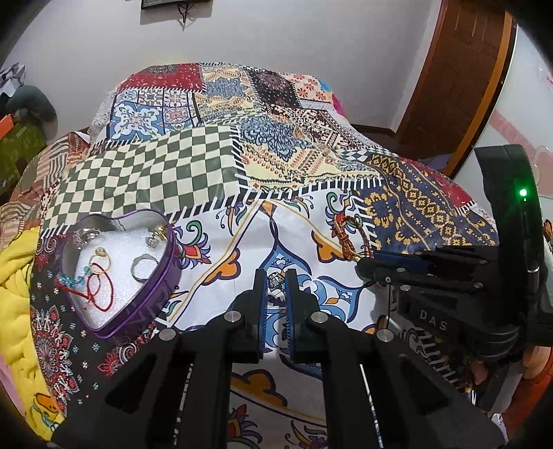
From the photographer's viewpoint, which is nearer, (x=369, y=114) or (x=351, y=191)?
(x=351, y=191)

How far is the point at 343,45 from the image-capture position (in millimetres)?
1100

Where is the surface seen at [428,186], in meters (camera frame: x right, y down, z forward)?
(0.203, -0.049, 0.231)

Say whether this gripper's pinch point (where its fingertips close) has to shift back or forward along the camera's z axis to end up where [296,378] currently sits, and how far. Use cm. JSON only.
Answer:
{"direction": "back", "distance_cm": 2.1}

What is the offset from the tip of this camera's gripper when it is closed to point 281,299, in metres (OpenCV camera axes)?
(0.003, 0.021, 0.017)

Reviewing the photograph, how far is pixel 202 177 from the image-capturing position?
0.604 feet

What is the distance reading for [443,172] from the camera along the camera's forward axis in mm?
1000

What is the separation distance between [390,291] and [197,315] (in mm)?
160

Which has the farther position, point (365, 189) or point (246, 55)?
point (246, 55)

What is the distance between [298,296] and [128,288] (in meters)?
0.109

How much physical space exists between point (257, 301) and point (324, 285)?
9.2cm

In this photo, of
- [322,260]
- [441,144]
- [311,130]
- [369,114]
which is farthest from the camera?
[369,114]

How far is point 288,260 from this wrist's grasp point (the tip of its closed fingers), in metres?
0.041

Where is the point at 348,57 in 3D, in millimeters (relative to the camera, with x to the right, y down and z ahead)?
(547, -1262, 1198)

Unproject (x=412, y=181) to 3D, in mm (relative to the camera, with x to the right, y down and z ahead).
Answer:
(186, -57, 247)

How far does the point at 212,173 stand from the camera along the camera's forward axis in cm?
18.5

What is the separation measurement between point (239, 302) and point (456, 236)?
0.800 ft

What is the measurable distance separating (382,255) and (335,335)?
0.434ft

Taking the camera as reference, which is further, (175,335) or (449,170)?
(449,170)

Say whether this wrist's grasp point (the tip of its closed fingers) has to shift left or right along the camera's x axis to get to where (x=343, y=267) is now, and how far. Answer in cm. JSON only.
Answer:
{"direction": "right", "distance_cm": 5.9}

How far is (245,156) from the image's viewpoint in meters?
0.207

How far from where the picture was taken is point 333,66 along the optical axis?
48.96 inches

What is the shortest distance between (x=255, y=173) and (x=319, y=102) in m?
0.564

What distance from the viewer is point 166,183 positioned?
0.179m

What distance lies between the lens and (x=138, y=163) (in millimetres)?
192

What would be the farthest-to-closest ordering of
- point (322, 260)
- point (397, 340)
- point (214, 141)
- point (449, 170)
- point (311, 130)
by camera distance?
point (449, 170) → point (311, 130) → point (214, 141) → point (322, 260) → point (397, 340)

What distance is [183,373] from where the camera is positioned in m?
0.057
